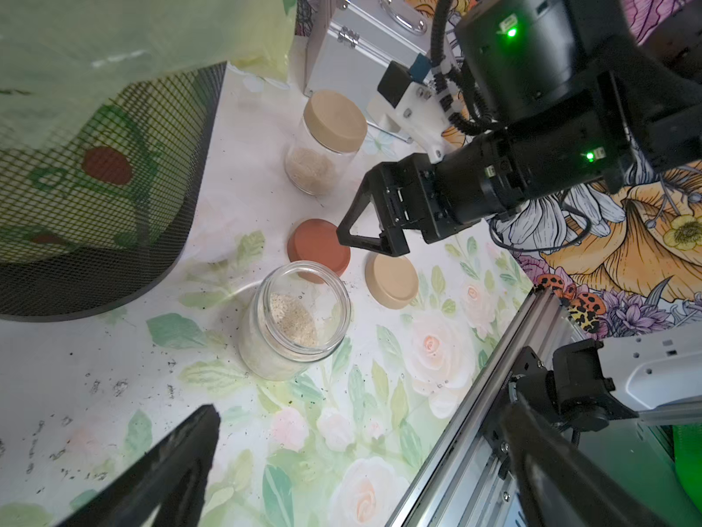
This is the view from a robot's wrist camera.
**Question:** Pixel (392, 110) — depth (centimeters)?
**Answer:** 25.7 centimeters

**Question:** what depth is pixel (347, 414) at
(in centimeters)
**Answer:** 32.3 centimeters

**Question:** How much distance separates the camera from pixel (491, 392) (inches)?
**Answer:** 16.8 inches

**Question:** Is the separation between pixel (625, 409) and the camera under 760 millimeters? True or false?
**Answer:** true

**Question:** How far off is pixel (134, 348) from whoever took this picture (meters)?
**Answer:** 0.268 meters

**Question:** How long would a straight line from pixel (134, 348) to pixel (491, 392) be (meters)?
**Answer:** 0.438 meters

